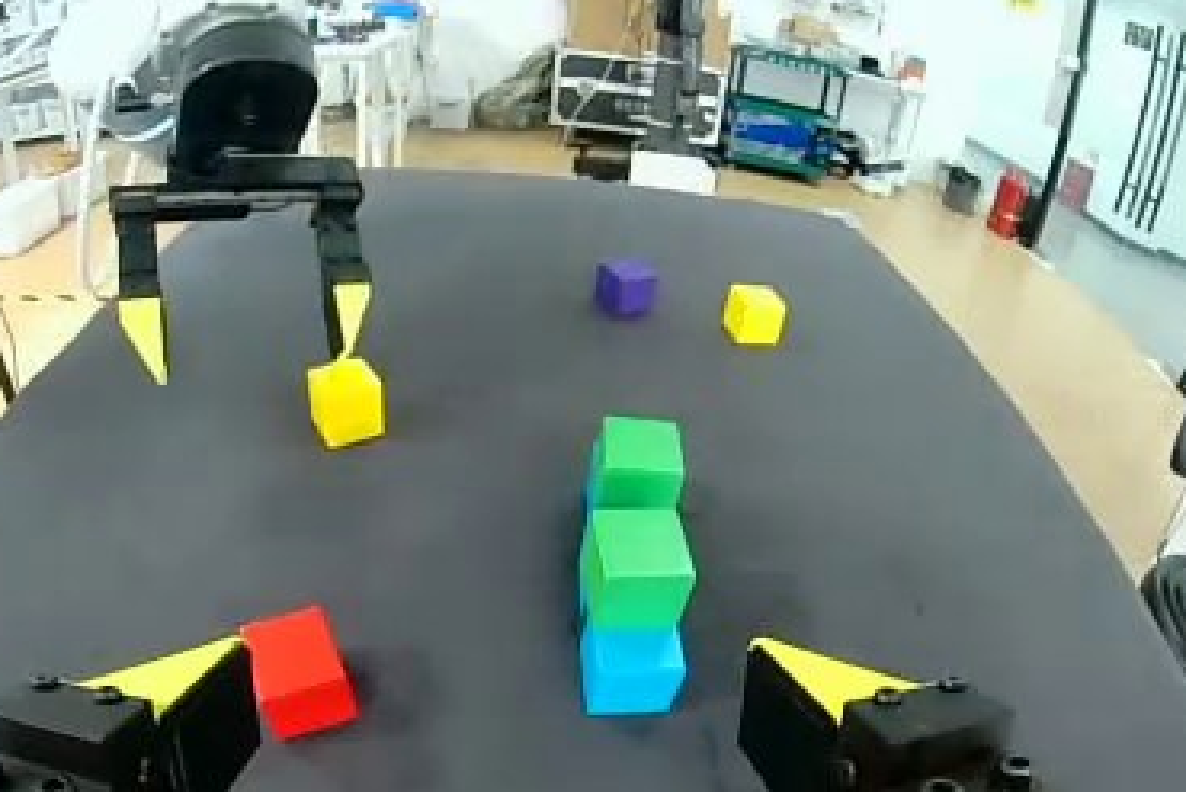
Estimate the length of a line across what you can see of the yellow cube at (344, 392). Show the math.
Physical size ≈ 3.9 cm
Edge pixels: (337, 361), (356, 439)
Size in the image = √((356 − 337)² + (439 − 361)²) = 80 px
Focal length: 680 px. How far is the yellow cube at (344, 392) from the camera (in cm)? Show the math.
Distance = focal length × physical size / size in the image = 680 × 3.9 / 80 = 33.1 cm
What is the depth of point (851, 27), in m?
3.533
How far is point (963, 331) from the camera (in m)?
2.208
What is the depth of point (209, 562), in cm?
25.9
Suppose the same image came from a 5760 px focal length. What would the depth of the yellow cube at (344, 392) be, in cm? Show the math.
Distance = focal length × physical size / size in the image = 5760 × 3.9 / 80 = 280.8 cm
